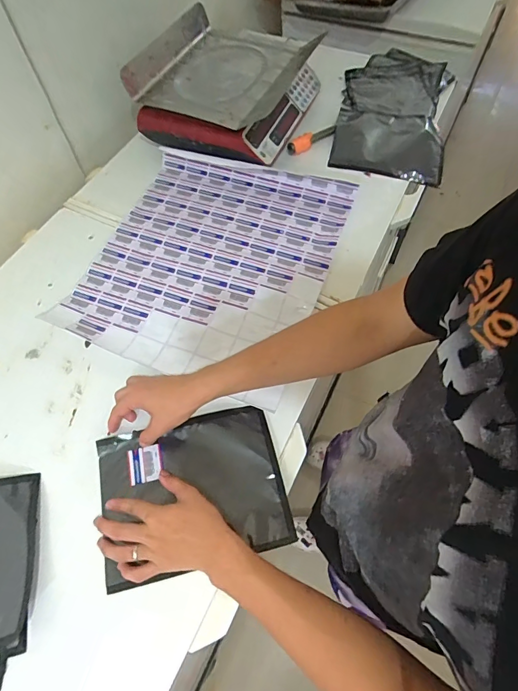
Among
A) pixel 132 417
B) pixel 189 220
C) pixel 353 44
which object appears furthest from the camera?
pixel 353 44

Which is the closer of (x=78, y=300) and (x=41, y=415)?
(x=41, y=415)

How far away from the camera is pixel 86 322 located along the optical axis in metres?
0.673

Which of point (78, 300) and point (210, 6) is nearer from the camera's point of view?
point (78, 300)

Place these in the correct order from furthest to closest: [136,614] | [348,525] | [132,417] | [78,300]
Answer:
[78,300]
[132,417]
[136,614]
[348,525]

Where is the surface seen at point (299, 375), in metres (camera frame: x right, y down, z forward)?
(0.053, 0.039, 0.509)

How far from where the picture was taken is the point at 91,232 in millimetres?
785

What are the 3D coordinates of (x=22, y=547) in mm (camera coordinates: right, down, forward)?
(-311, 266, 504)

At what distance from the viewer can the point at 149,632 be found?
0.487 meters

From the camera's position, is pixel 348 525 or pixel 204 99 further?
pixel 204 99

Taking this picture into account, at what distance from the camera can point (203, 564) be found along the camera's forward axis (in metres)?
0.469

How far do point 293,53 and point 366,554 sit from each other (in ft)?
3.198

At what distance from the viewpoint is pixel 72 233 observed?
0.786 m

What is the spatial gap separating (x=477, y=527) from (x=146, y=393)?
0.412m

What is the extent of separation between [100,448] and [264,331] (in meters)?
0.317

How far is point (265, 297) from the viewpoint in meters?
0.687

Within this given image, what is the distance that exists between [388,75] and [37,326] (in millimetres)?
994

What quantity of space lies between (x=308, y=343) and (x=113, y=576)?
1.300ft

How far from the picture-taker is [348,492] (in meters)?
0.457

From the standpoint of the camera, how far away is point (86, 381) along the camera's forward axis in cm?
62.7

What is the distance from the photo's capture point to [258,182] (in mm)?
822

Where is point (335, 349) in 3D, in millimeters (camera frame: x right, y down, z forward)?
(96, 5, 481)

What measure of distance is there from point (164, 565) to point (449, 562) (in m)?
0.361
